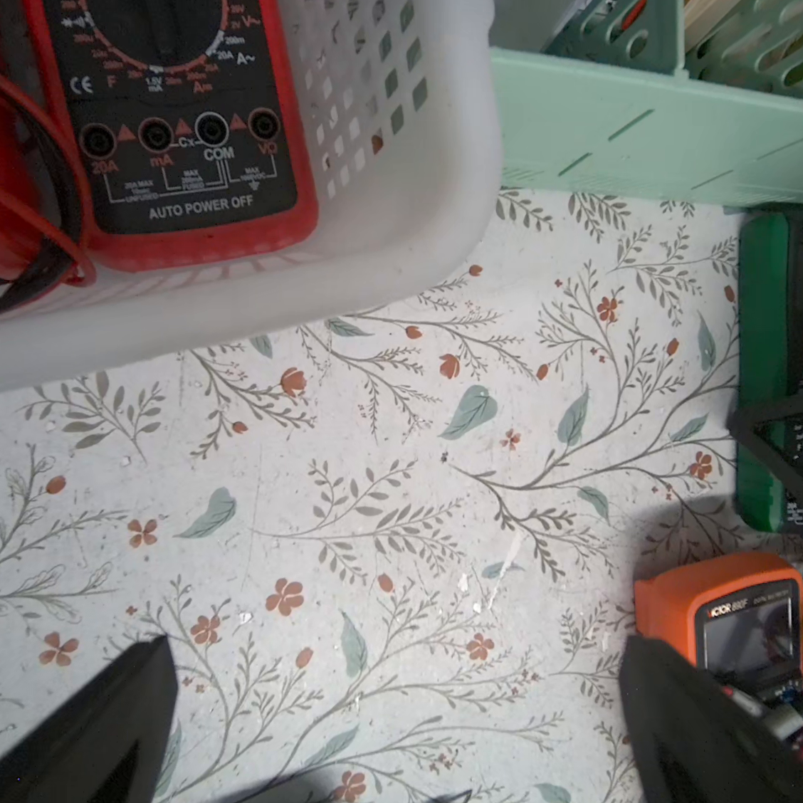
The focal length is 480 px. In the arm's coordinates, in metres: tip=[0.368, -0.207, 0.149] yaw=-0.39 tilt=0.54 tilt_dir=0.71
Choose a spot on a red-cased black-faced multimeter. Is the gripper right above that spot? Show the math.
Red-cased black-faced multimeter: at (161, 48)
Spot straight below the gripper: (313, 511)
Error right in the picture ≈ -0.058 m
Error up in the picture ≈ 0.163 m
Picture right, in the arm's axes = (cos(yaw), sin(yaw)) = (cos(-0.39), sin(-0.39)) = (0.925, -0.380)
Picture up, in the arm's axes = (-sin(yaw), cos(yaw)) = (0.380, 0.925)
Move = error right · picture right + error up · picture up = -0.058 · (0.925, -0.380) + 0.163 · (0.380, 0.925) = (0.008, 0.173) m
Target = tip + move = (0.368, -0.207) + (0.008, 0.173) = (0.376, -0.034) m
Distance to move = √(0.008² + 0.173²) = 0.173 m
Lined up (within 0.02 m)? 0.173 ≥ 0.02, so no
